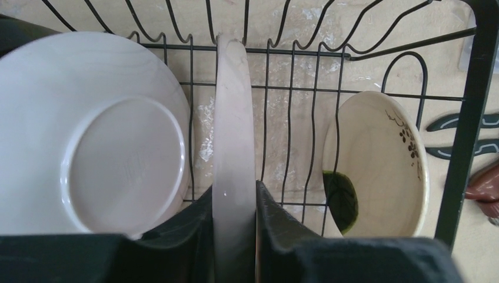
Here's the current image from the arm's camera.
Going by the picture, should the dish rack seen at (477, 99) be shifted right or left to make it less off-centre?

left

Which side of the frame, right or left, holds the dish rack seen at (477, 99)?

right

